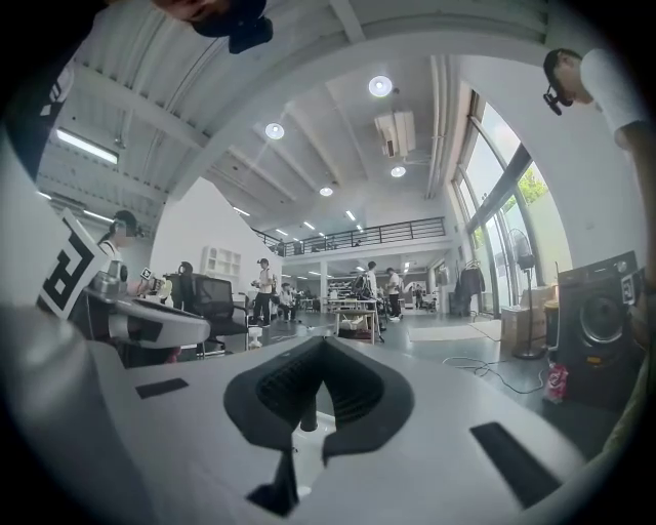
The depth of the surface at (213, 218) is 3413 millimeters.
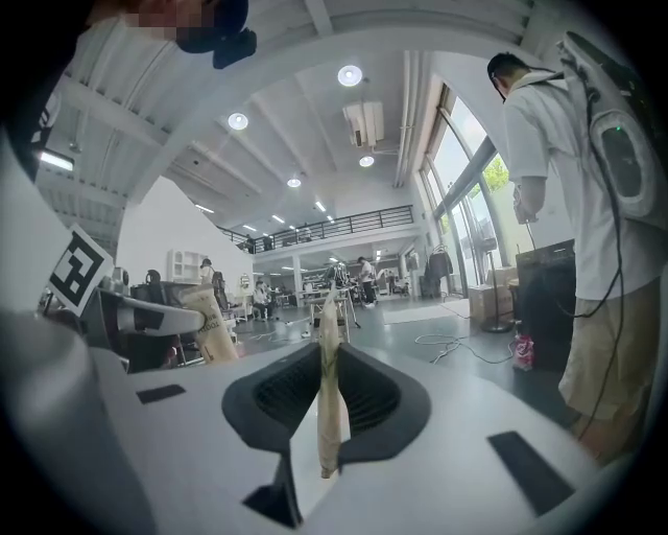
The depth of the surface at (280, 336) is 2570 millimeters.
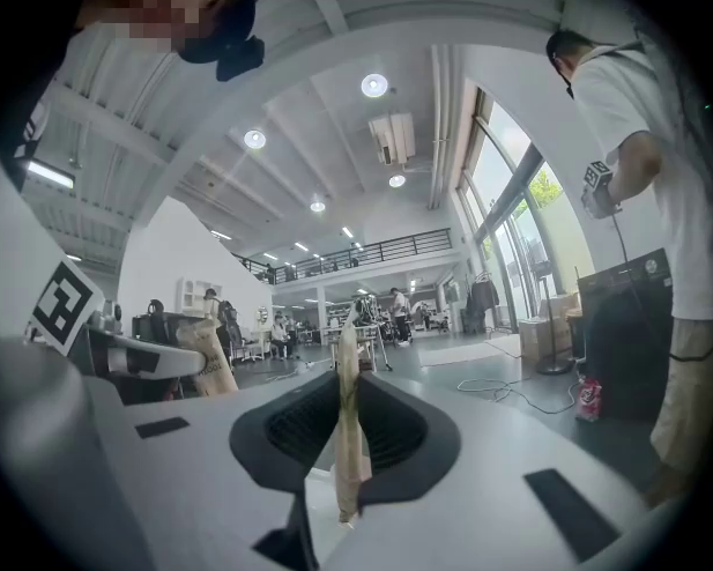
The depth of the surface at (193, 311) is 2715 millimeters.
